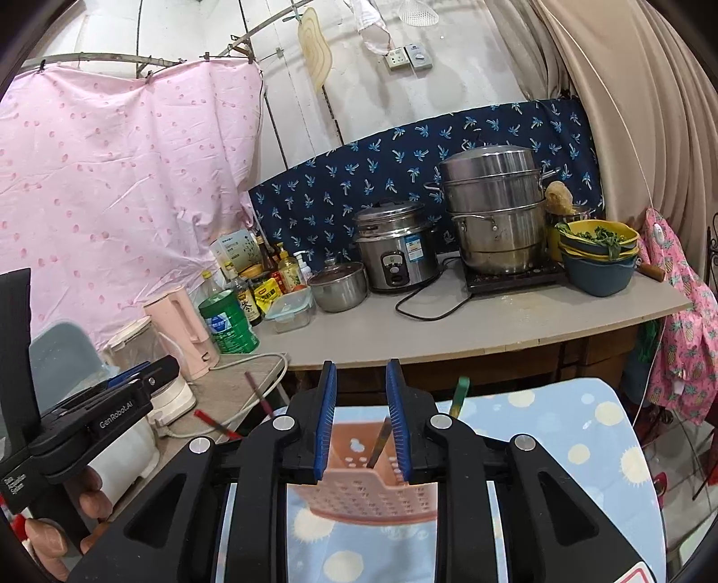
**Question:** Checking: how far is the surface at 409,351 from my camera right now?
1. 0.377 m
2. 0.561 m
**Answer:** 2.

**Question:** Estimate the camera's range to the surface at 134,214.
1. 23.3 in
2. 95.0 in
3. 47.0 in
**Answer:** 1.

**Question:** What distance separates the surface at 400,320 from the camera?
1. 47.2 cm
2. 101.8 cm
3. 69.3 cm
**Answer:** 3.

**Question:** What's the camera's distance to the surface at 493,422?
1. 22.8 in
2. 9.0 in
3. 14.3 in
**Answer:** 3.

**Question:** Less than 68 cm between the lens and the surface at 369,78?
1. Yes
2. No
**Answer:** 2.

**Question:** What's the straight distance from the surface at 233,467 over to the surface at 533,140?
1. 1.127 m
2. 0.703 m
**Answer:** 1.

